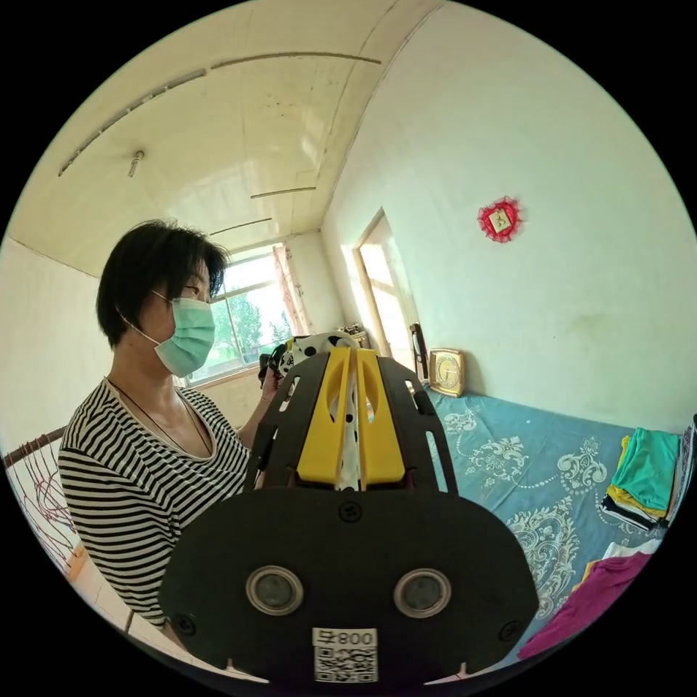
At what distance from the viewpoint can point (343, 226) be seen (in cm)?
374.6

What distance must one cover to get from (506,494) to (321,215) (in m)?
5.759

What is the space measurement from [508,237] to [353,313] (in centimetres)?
373.6

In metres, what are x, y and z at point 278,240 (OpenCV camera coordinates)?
(-1.877, -2.930, 4.924)

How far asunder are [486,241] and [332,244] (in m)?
4.046

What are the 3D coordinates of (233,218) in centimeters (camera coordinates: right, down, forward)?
(-242.4, -274.7, 343.9)

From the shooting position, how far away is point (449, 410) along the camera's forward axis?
1.750m

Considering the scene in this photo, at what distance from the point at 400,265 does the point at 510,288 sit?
167.9cm

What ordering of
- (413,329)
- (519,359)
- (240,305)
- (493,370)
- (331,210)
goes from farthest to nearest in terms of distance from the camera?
(240,305), (331,210), (413,329), (493,370), (519,359)

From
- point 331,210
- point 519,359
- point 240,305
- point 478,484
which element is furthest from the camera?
point 240,305

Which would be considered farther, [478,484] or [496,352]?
[496,352]

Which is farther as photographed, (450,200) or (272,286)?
(272,286)

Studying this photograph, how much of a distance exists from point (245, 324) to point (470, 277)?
5.099 meters

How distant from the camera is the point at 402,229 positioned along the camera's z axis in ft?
7.213

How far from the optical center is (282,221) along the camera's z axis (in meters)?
4.266

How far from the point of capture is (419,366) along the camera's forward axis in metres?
2.708

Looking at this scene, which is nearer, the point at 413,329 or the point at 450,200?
the point at 450,200

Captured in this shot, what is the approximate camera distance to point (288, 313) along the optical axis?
498.2cm

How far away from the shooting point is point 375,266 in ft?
11.049

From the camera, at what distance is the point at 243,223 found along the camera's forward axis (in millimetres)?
3761

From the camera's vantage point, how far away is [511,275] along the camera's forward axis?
1.174 metres

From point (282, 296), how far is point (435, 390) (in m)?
4.307

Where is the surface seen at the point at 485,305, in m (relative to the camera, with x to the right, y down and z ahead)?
(1.164, -0.370, 1.498)
